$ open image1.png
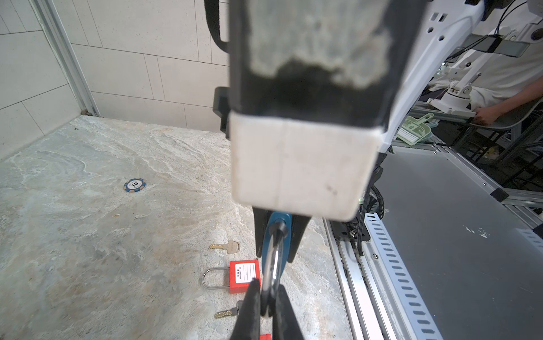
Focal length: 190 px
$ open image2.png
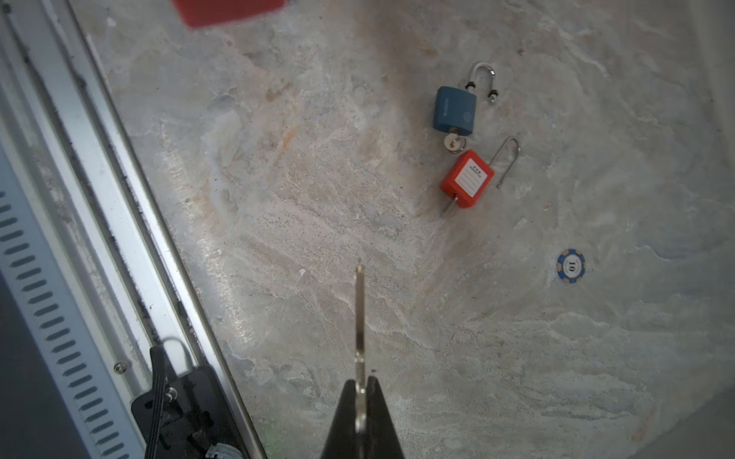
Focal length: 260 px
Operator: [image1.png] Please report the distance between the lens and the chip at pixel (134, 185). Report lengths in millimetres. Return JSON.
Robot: {"result_mm": 415}
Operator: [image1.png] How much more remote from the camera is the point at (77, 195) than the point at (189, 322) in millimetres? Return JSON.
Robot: {"result_mm": 126}
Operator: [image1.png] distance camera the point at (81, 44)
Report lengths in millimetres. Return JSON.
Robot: {"result_mm": 540}
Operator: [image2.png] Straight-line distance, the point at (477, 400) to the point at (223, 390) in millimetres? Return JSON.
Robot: {"result_mm": 285}
